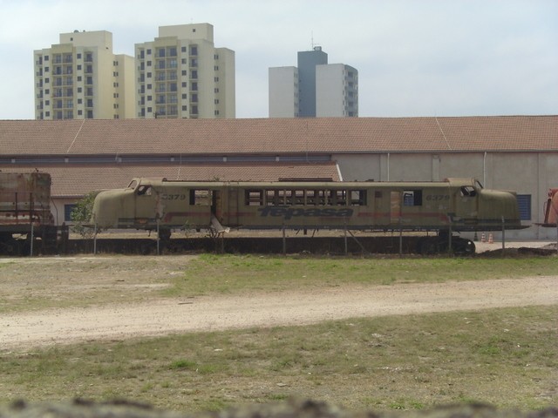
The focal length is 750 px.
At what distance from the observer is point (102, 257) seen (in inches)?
1203

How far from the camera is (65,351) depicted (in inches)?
484

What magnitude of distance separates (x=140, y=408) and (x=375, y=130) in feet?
164

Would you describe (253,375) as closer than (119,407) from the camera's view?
No

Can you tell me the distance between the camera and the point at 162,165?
160ft

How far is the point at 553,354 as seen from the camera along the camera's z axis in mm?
12617

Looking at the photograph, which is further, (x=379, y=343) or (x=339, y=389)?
(x=379, y=343)

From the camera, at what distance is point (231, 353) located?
40.3 ft

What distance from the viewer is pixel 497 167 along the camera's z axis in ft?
158

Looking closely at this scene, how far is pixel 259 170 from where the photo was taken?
48094 mm

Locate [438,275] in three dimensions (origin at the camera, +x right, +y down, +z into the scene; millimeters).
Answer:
(5213, 2185, 24562)

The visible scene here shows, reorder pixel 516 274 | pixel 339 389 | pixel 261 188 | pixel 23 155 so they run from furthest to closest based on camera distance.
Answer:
pixel 23 155 > pixel 261 188 > pixel 516 274 > pixel 339 389

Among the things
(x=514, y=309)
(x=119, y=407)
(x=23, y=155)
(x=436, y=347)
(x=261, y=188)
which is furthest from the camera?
(x=23, y=155)

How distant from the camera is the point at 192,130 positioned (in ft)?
173

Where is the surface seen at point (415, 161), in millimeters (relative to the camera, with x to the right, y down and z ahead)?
(8811, -3068, 48406)

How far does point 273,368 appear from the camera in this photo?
11.4 metres

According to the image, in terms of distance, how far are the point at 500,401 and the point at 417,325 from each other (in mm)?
5114

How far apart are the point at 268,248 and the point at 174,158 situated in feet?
58.8

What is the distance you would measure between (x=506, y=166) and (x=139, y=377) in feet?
135

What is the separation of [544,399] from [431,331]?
14.6 feet

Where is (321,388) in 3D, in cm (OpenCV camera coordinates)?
(58, 247, 1029)

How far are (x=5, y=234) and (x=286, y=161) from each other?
21.4 metres

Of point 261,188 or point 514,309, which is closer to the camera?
point 514,309
